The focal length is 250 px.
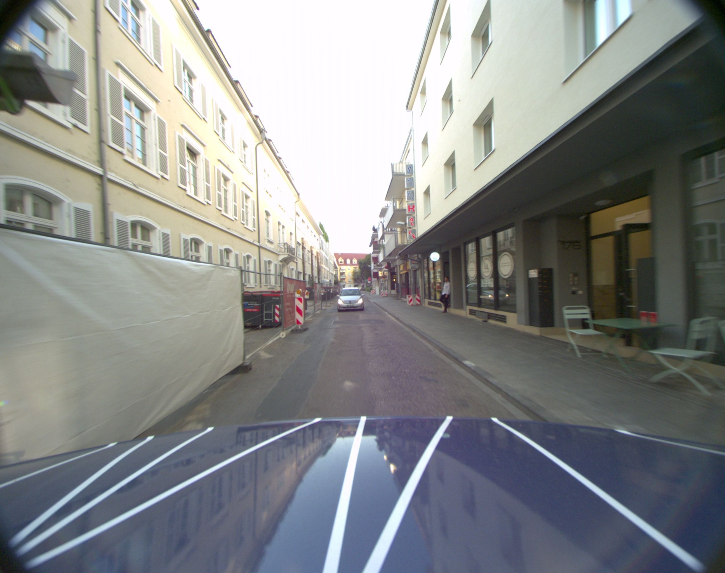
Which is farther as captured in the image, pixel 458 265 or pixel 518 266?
pixel 458 265

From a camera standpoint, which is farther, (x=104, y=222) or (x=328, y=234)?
(x=328, y=234)

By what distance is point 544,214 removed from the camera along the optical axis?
242 inches

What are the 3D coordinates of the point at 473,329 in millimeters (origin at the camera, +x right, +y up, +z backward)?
(3750, -1359, -8674)

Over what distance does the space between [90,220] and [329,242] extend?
7172cm

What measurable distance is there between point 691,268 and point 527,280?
11.3 feet

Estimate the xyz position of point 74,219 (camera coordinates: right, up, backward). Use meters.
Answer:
(-7.21, 1.74, -6.34)

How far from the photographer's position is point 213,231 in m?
12.7

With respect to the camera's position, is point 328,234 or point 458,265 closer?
point 458,265

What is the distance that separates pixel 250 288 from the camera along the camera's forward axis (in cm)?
1681

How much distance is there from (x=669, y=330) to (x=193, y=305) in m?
6.74

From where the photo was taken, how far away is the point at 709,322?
3.61m

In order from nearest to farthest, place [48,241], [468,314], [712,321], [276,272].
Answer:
1. [712,321]
2. [48,241]
3. [468,314]
4. [276,272]

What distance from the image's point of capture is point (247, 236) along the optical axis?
16796 mm

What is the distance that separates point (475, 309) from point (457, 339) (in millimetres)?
3174

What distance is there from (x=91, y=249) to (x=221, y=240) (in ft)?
22.4

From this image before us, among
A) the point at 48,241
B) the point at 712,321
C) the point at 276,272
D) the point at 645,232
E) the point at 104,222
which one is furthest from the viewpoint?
the point at 276,272

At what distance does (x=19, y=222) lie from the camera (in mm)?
5461

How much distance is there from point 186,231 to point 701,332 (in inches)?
568

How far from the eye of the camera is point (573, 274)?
6.46m

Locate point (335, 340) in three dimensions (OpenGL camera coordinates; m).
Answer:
(-0.91, -1.63, -8.06)

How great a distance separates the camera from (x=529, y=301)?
6943 millimetres

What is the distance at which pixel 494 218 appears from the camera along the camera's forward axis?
7797 mm
